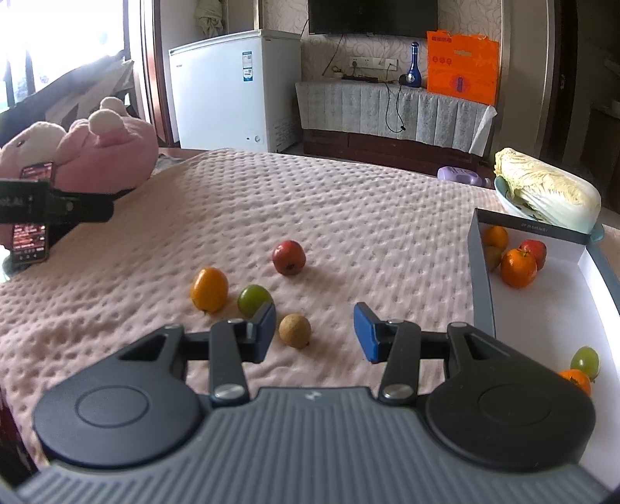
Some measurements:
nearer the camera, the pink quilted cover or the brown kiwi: the brown kiwi
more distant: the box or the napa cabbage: the napa cabbage
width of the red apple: 3.0 cm
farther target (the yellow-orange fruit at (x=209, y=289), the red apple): the red apple
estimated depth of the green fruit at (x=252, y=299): 21.6 cm
